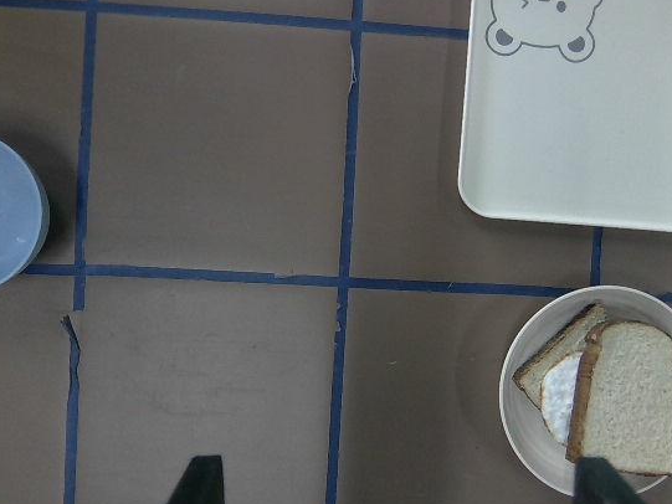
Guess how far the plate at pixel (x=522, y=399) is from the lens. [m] 0.54 metres.
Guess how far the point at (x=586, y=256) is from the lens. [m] 0.55 metres.
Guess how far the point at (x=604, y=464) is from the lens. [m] 0.14 metres.
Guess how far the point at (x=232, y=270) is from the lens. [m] 0.54 metres.
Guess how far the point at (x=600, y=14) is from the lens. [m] 0.54 metres.
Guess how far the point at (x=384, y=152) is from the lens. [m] 0.54 metres.
